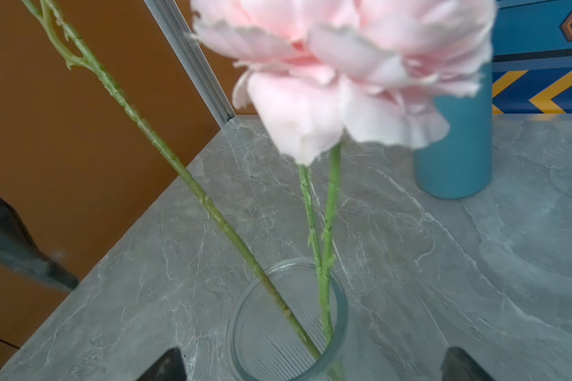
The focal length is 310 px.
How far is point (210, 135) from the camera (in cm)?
86.3
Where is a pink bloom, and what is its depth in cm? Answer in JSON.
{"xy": [341, 27], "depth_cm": 5.8}
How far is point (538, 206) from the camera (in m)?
0.373
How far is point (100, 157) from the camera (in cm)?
64.5
